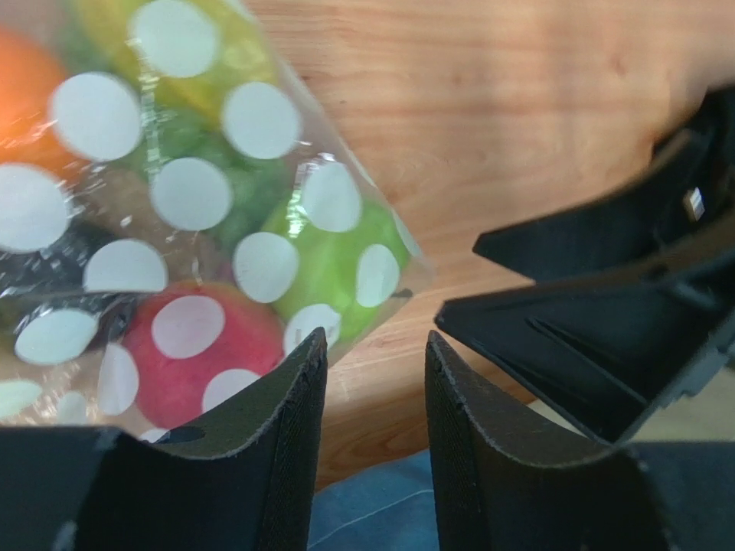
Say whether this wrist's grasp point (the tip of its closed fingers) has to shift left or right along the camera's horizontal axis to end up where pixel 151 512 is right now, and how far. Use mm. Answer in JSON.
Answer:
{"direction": "left", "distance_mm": 21}

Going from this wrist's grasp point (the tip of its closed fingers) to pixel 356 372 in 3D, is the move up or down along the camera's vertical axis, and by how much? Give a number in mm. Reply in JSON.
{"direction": "down", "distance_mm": 41}

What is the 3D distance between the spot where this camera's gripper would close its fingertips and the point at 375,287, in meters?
0.08

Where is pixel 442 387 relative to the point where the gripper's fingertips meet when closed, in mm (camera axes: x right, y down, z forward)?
(14, 5, -39)

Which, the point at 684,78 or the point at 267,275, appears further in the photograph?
the point at 684,78

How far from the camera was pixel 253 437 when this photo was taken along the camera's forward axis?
0.240 feet

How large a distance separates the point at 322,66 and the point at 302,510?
0.26m

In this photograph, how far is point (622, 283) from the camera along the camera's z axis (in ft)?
0.53

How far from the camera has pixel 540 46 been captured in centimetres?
35.1

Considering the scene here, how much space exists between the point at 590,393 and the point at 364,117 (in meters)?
0.21

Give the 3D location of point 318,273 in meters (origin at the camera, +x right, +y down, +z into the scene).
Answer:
(-0.021, -0.001, 0.212)

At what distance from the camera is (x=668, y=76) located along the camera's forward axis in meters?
0.40

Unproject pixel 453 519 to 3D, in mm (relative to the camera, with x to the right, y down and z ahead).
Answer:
(16, 46, 93)

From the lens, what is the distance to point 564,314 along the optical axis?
17.5 centimetres

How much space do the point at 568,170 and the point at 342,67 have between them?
185mm

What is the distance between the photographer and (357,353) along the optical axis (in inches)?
12.36

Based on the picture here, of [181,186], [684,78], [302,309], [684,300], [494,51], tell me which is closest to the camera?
[684,300]

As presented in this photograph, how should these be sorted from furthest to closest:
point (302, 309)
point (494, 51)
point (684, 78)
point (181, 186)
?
point (684, 78) > point (494, 51) > point (302, 309) > point (181, 186)

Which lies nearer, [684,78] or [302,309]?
[302,309]

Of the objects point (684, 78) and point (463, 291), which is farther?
point (684, 78)

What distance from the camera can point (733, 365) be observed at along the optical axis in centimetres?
18.9

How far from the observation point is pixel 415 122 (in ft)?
1.04

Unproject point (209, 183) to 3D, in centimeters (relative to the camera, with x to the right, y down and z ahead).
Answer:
(-6.0, -3.5, 19.0)

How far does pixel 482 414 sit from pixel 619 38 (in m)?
0.40

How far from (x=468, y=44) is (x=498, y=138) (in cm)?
6.5

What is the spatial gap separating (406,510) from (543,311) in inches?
5.07

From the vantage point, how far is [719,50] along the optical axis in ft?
1.38
